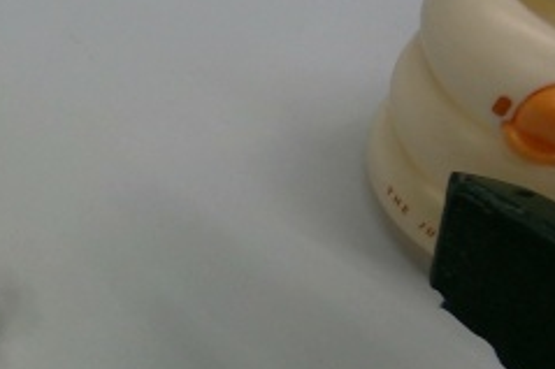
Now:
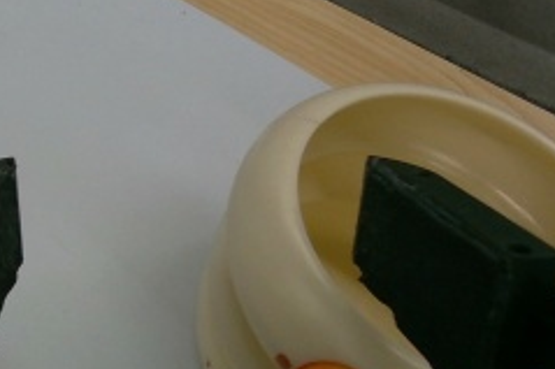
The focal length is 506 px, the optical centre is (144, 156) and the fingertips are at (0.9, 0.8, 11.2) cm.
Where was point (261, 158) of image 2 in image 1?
out of view
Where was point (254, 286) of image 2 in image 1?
[459, 65]
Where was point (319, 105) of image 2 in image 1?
out of view
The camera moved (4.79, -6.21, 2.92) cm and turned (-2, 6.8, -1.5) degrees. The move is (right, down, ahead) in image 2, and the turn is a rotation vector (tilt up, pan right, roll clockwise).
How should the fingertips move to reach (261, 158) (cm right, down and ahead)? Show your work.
Same point in image 1: out of view, so can't triangulate
Depth ≈ 14.2 cm
Right of the camera = (x - centre x) · depth / focal length = (261 - 144) · 14.2 / 506 = 3.3 cm
Down from the camera = (y - centre y) · depth / focal length = (158 - 156) · 14.2 / 506 = 0.1 cm
Offset = (right, down, depth) - fingertips = (3.3, 0.1, 14.2) - (0.9, 0.8, 11.2) = (2.4, -0.7, 3.0) cm
Is that point where the fingertips would close? no
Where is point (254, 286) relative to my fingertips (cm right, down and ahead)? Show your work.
Same point in image 1: (459, 65)
Lens distortion: small
Corrected for the turn = (459, 65) rotated by (2, -6.8, 1.5) degrees = (385, 60)
Parallax in y = 60 - 286 = -226 px
Pixels from centre = 60 - 156 = -96 px
Depth = (focal length · move down - pixels from centre · move ahead) / parallax = (506 · (-6.21) - (-96) · 2.92) / (-226) = (-3142.26 - (-280.32)) / (-226) = -2861.94 / (-226) = 12.7 cm
Right of the camera = (x - centre x) · depth / focal length = (254 - 144) · 12.7 / 506 = 2.8 cm
Down from the camera = (y - centre y) · depth / focal length = (286 - 156) · 12.7 / 506 = 3.3 cm
Offset = (right, down, depth) - fingertips = (2.8, 3.3, 12.7) - (0.9, 0.8, 11.2) = (1.9, 2.5, 1.5) cm
Is that point where the fingertips would close? no
